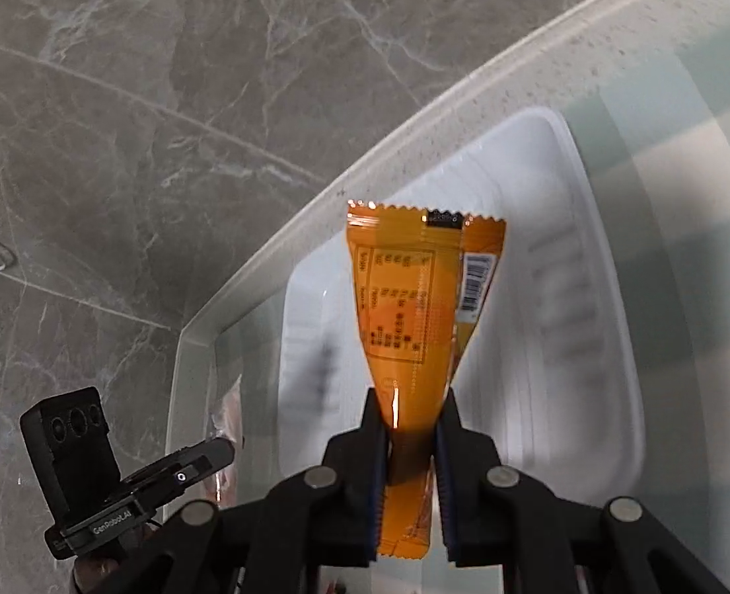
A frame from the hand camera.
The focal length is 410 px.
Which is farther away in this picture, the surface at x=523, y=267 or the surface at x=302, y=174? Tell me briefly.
The surface at x=302, y=174, by depth.
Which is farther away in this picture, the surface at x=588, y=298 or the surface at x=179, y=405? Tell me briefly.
The surface at x=179, y=405, by depth.
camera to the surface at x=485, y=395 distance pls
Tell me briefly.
Around 20.7 cm.
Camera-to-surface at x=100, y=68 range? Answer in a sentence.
It's 18.9 cm away.
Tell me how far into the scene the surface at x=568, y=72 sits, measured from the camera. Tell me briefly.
Somewhere near 17.6 cm.
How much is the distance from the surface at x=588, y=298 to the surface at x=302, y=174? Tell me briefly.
roughly 22.0 cm
